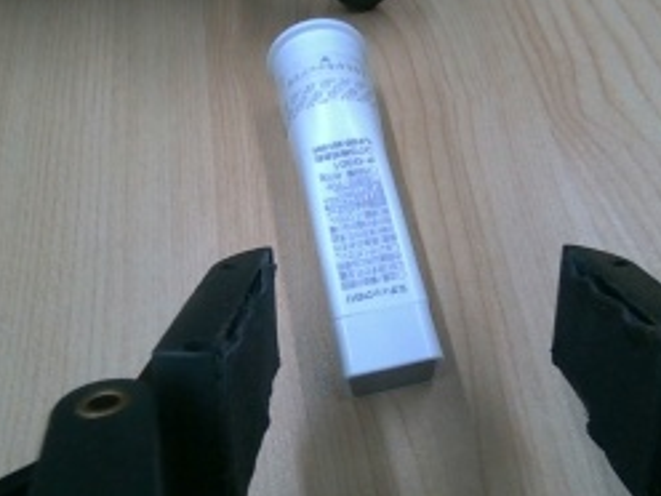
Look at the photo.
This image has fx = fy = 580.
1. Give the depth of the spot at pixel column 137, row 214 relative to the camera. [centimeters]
~15.3 centimetres.
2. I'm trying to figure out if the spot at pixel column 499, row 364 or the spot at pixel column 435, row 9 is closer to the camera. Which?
The spot at pixel column 499, row 364.
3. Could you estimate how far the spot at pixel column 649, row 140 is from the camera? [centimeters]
~14.7 centimetres.
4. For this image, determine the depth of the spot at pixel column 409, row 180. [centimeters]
~14.9 centimetres.
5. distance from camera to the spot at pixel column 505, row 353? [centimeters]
~12.4 centimetres.
